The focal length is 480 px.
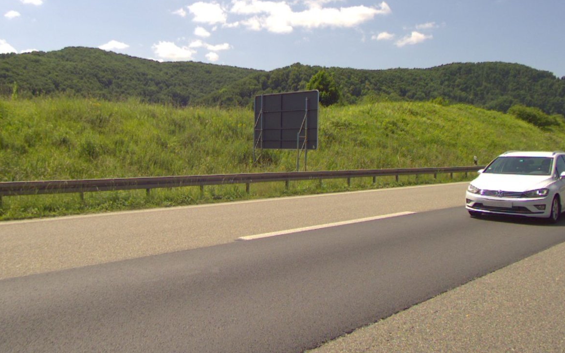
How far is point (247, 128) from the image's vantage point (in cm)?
2389

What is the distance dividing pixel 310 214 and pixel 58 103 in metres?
11.8

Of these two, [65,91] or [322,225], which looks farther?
[65,91]

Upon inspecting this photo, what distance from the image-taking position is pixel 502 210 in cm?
1159

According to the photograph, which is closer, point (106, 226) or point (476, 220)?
point (106, 226)

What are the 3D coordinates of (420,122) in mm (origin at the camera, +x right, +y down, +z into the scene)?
(10873, -4232, 40544)

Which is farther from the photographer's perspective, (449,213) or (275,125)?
(275,125)

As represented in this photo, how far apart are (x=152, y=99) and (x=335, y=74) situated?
113ft

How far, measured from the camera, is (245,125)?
23.6 m

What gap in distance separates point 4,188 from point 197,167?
30.0 feet

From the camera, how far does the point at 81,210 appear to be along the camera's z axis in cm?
1115

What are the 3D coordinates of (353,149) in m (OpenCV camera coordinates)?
(3.81, -1.49, 27.41)

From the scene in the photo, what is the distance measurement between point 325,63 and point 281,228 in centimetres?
4680

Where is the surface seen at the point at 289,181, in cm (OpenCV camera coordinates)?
(24, 18, 1883)

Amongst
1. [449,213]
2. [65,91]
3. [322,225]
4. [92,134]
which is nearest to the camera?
[322,225]

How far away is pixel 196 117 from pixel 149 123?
3169 millimetres

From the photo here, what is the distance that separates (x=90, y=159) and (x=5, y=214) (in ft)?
19.9

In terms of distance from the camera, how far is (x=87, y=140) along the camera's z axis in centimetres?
1598

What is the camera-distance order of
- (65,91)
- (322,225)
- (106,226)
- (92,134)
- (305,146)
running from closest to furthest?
(106,226) → (322,225) → (92,134) → (65,91) → (305,146)

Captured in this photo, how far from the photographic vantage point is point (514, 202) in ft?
37.8

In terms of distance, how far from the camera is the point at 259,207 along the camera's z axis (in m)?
12.8

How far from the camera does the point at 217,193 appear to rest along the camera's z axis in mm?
14788

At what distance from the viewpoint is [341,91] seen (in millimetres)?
54942
